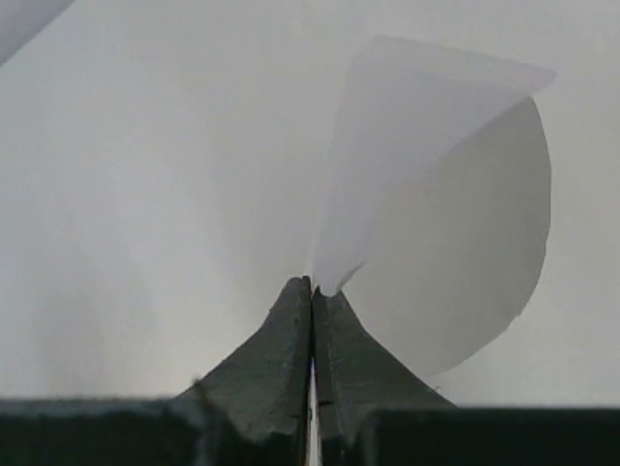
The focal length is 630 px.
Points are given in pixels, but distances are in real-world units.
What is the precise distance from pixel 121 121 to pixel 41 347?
201 millimetres

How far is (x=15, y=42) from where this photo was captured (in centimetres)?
63.1

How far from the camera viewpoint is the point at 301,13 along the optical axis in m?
0.47

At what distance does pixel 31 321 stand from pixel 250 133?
254 mm

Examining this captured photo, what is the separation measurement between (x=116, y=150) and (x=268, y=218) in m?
0.16

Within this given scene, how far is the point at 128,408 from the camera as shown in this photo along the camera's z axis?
0.04m

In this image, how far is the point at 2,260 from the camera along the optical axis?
56.8cm

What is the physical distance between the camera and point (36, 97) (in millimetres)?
585

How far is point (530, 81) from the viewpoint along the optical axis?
38.7 cm

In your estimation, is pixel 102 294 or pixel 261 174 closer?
pixel 261 174

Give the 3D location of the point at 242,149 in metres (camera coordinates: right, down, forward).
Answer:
(-0.051, -0.063, 0.474)

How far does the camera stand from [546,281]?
36.7cm

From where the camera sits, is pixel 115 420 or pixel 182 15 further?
pixel 182 15

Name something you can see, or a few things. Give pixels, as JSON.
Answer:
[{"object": "coffee filter", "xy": [440, 202]}]

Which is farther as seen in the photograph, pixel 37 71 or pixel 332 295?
pixel 37 71

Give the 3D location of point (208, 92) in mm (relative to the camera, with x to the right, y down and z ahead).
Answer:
(-80, -111, 497)

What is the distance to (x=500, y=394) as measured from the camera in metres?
0.37
